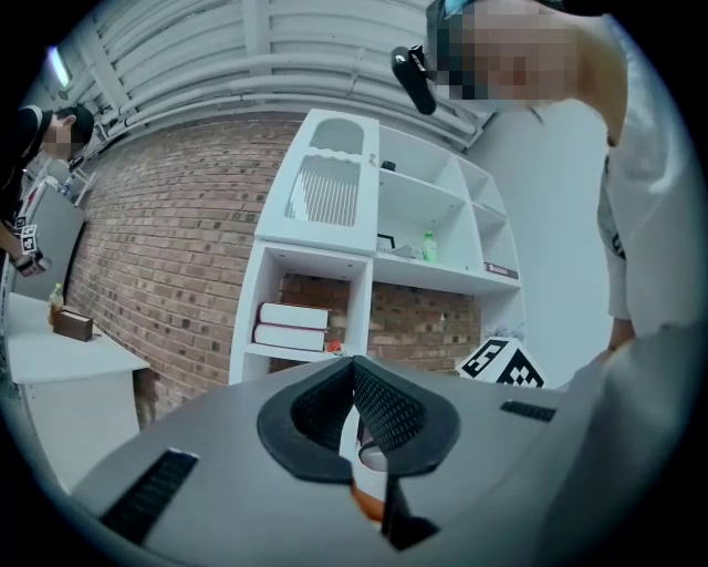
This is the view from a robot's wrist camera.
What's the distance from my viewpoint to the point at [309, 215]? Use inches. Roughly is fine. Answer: 16 in.
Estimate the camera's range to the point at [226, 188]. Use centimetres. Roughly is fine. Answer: 70 cm.
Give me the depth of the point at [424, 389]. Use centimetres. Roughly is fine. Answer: 6 cm.
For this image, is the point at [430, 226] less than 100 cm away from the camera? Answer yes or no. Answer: Yes.
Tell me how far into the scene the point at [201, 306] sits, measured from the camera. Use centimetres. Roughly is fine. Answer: 57 cm.
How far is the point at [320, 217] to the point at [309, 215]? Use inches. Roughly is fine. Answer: 1 in.
